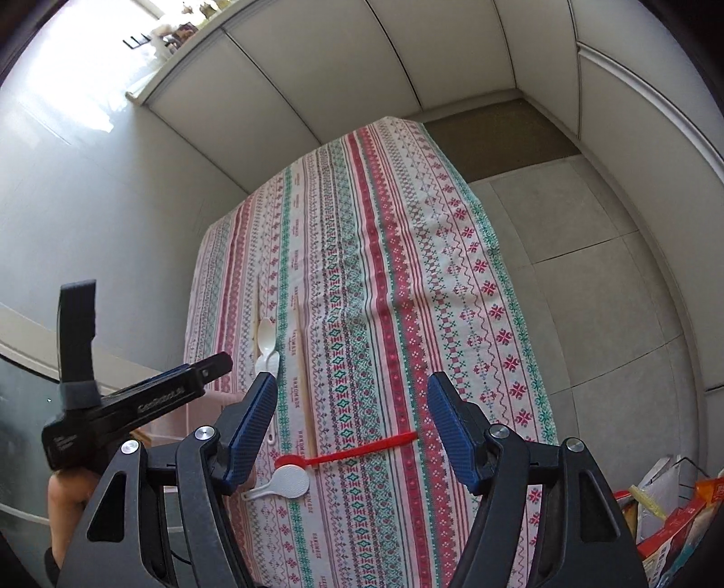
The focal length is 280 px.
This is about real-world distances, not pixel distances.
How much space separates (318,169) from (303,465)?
51.2cm

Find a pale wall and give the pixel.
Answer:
[113,204]

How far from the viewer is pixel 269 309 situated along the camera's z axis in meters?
0.43

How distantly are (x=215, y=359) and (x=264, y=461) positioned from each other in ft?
0.70

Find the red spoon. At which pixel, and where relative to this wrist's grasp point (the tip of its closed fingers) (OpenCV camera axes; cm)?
[353,452], offset (-0.1, 12.7, 14.8)

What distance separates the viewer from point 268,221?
0.52m

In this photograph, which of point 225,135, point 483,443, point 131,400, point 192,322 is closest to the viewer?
point 483,443

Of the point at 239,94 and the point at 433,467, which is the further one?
the point at 239,94

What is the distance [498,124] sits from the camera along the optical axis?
28.74 inches

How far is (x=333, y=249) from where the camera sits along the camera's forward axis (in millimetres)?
407

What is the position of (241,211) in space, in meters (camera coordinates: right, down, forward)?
(-0.264, -0.223, 0.593)

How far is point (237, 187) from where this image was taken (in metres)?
1.03

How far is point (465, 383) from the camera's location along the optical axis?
0.841ft

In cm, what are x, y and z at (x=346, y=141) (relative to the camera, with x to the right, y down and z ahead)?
(-1.5, -33.6, 49.7)

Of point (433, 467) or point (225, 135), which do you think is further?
point (225, 135)

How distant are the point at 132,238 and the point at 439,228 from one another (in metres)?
0.75

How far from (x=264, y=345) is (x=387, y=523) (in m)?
0.29

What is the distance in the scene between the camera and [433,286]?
0.30 meters

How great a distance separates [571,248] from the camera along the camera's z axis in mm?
509
